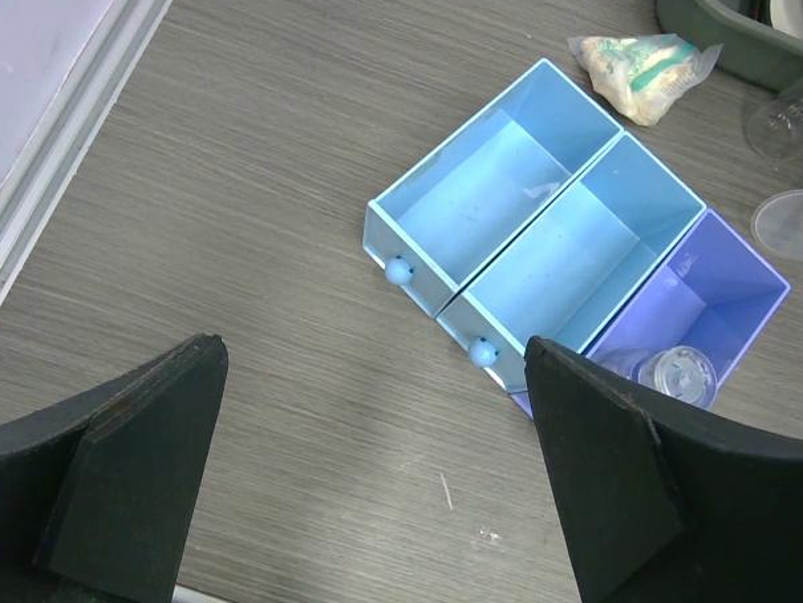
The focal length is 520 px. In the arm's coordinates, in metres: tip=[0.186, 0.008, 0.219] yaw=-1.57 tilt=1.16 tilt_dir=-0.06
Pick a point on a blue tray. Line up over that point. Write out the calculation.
Blue tray: pixel (454, 211)
Where the gripper would land: (339, 400)
Offset right in the image ≈ 0.082 m
Offset up in the image ≈ 0.137 m
Image right, in the arm's axes = (cos(yaw), sin(yaw)) = (cos(-1.57), sin(-1.57)) = (0.001, -1.000)
Image up, in the arm's axes = (-sin(yaw), cos(yaw)) = (1.000, 0.001)
Move = offset right · image right + offset up · image up = 0.082 · (0.001, -1.000) + 0.137 · (1.000, 0.001) = (0.137, -0.082) m
New position = tip + move = (0.186, 0.008) + (0.137, -0.082) = (0.323, -0.074) m
Distance to move = √(0.137² + (-0.082)²) = 0.160 m
Lined up before moving (within 0.02 m)? 0.160 ≥ 0.02, so no
